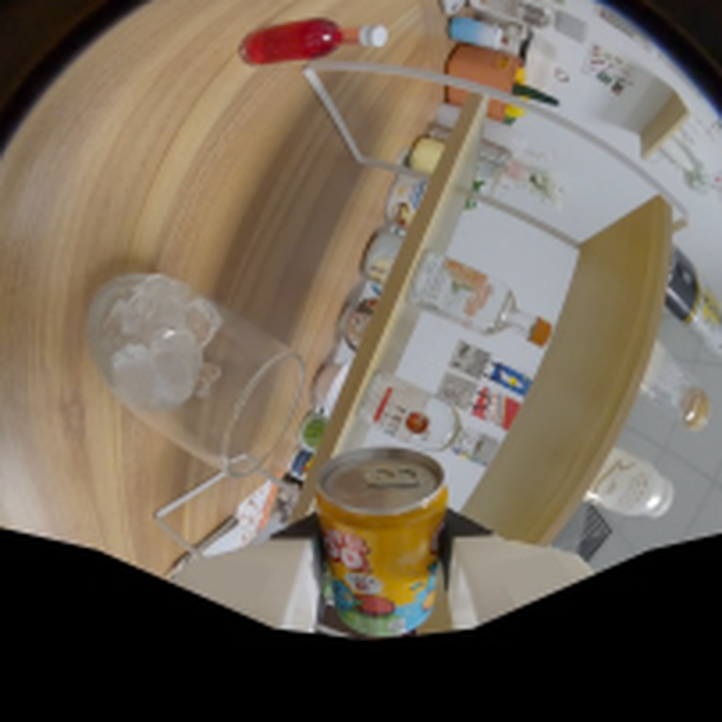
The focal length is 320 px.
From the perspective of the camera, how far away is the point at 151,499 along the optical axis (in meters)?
0.247

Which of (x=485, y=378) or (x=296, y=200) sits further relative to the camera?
(x=485, y=378)

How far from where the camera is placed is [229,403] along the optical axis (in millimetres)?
102

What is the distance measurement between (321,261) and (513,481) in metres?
0.369

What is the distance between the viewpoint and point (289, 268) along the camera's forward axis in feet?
1.161

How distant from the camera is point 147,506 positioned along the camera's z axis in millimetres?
243

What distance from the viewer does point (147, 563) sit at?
0.820ft

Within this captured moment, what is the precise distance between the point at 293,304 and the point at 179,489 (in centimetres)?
28.0

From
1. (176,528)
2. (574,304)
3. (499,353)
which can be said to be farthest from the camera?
(499,353)

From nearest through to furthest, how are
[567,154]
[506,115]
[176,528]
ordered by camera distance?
[176,528]
[506,115]
[567,154]

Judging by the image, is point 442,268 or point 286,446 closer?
point 442,268

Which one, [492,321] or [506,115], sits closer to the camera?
[492,321]

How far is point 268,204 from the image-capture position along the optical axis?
25.7 centimetres

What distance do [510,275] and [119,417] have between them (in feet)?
6.742

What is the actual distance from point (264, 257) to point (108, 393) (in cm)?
20.0

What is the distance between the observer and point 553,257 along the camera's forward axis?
1692 mm

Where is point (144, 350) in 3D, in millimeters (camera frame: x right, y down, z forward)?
(-93, -5, 110)

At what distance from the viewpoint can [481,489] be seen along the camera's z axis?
1.108ft

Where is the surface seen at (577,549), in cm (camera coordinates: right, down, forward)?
(151.6, 134.5, 146.3)

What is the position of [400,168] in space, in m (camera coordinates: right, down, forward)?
(0.048, -0.250, 0.346)

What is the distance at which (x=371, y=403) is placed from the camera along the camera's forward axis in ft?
0.650

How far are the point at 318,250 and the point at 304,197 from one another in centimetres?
9.9

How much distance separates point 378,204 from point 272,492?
2.173ft
